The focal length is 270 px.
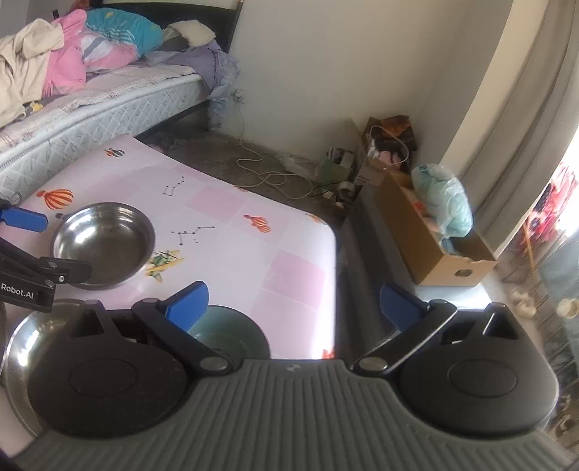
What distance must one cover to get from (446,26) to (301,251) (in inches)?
66.53

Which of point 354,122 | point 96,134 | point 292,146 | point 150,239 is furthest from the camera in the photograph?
point 292,146

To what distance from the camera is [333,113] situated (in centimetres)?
164.6

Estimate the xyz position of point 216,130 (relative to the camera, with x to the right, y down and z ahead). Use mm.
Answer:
(-553, -653, 1814)

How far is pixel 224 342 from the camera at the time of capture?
0.287 meters

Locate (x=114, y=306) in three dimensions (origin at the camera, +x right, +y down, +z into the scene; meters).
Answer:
(-0.244, 0.116, 0.299)

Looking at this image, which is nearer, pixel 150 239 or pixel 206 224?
pixel 150 239

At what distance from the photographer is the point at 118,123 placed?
2.826 ft

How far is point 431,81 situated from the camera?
4.515ft

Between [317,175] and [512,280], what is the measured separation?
1.725m

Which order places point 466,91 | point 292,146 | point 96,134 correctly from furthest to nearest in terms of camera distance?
point 292,146 → point 466,91 → point 96,134

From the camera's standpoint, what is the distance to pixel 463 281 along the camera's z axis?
641mm

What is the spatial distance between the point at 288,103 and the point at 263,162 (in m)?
0.430

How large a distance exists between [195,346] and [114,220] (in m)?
0.403

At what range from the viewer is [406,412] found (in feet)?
0.130

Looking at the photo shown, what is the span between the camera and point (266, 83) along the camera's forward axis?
5.294 feet

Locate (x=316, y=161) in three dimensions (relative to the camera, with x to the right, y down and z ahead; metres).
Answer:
(0.159, -0.411, 1.835)

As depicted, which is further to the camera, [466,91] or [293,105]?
[293,105]

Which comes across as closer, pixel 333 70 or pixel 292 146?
pixel 333 70

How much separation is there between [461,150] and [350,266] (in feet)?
2.481

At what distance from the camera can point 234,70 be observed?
1.393 m

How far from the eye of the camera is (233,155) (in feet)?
5.417

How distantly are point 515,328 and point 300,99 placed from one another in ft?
5.837
